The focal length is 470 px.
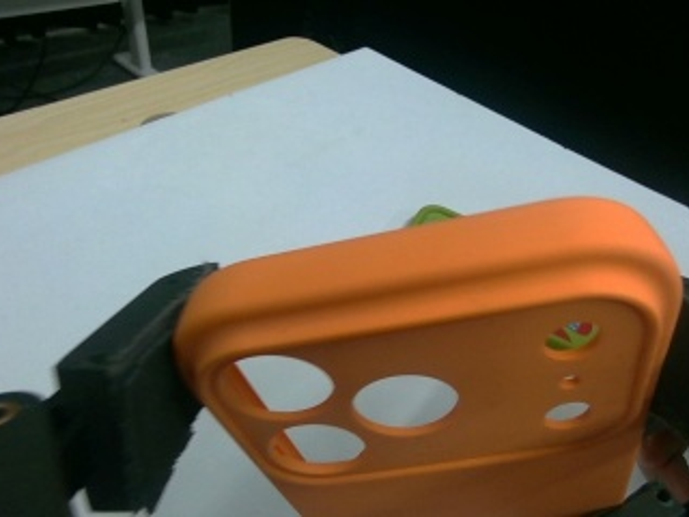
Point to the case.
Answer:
[431,324]

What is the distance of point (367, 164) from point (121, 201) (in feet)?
0.584

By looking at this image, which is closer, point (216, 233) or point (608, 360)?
point (608, 360)

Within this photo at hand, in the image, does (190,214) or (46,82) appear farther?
(46,82)

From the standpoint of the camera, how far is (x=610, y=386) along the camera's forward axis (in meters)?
0.072

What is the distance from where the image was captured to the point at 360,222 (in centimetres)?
32.7

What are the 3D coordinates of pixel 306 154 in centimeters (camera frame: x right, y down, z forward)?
(-2.9, -8.3, 37.3)

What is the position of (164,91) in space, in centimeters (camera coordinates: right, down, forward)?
(-16.6, -15.5, 44.7)

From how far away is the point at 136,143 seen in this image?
0.351 m

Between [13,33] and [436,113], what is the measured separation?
1.956m

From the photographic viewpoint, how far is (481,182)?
0.384 m

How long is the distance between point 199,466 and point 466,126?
37.1 centimetres

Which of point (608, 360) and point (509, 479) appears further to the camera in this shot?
point (509, 479)

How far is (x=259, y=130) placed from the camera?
0.386 metres

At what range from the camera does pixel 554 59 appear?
0.771 meters

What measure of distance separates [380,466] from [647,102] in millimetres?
811

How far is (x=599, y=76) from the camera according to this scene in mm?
727

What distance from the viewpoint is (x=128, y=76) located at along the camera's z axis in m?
1.738
